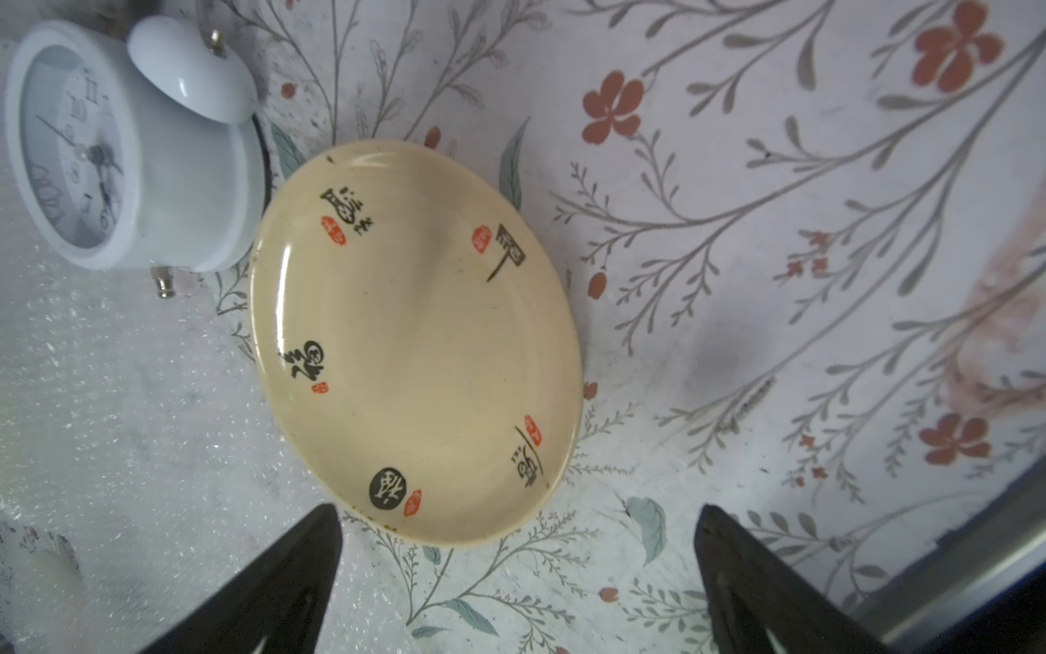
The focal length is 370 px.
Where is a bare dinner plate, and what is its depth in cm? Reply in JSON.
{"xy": [413, 340], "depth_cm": 15.9}
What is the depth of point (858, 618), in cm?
12.0
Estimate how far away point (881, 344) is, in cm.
10.2
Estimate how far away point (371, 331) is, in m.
0.17
